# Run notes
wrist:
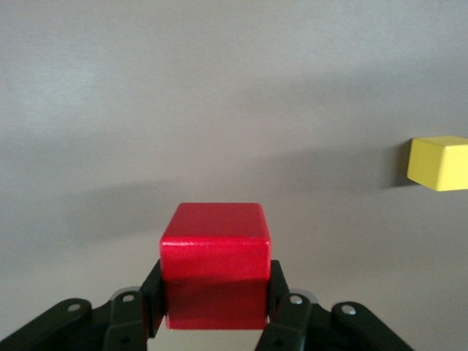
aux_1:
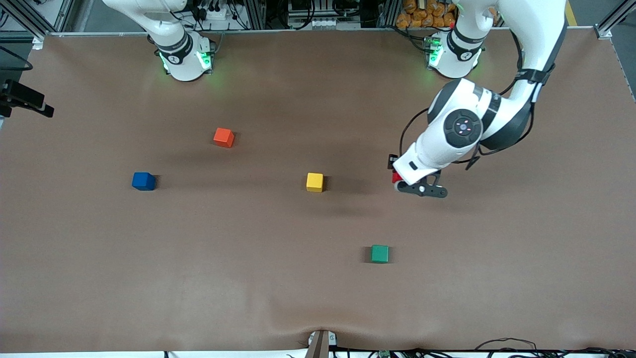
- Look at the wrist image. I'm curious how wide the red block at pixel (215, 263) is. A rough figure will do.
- The true width of the red block at pixel (215, 263) is 5 cm.
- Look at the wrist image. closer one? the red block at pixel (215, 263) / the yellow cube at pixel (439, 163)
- Comparing the red block at pixel (215, 263) and the yellow cube at pixel (439, 163), the smaller distance from the camera belongs to the red block.
